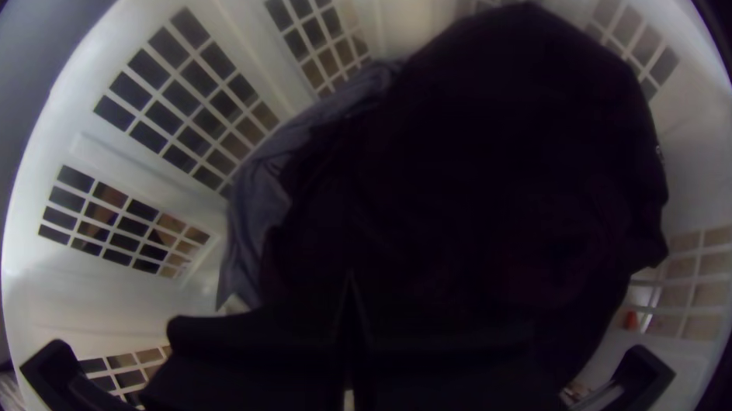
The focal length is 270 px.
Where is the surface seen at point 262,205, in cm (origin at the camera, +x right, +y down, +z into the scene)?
(-10.2, -0.1, 25.3)

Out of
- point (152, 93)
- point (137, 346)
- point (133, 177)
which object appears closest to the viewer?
point (152, 93)

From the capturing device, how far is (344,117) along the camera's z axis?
26.1 cm

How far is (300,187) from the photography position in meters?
0.202

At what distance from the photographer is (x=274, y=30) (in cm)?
17.9

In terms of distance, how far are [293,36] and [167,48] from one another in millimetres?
111

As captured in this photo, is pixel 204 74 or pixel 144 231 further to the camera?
pixel 144 231

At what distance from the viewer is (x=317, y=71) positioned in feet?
0.805

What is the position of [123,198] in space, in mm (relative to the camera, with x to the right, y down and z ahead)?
(-209, -7, 162)

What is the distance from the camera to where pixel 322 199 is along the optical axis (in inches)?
7.22

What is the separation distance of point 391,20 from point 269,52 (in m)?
0.139

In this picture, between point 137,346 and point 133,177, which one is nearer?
point 133,177

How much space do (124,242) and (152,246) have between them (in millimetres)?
36

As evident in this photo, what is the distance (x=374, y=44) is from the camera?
0.260 m

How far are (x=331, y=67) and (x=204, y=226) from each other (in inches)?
8.64

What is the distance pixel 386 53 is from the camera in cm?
27.3

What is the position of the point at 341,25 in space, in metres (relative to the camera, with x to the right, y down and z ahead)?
(-0.021, -0.176, 0.219)

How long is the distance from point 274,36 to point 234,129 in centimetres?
9.3

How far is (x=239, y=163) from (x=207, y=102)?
78 mm

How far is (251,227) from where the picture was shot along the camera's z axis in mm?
260

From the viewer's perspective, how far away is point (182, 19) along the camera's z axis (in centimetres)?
11.7

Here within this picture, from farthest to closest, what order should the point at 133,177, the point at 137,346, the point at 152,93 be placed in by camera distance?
the point at 137,346
the point at 133,177
the point at 152,93

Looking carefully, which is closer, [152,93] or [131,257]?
[152,93]
